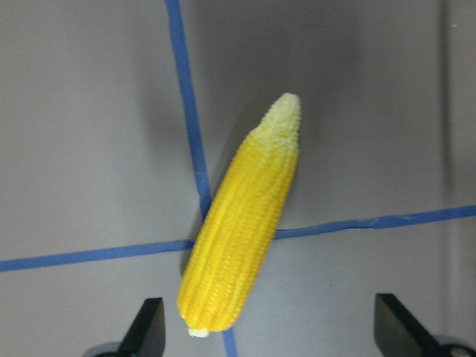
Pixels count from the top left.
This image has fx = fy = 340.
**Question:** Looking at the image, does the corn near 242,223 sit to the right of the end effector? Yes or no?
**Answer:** No.

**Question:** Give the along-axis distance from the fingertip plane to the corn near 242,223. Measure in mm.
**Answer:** 80 millimetres.

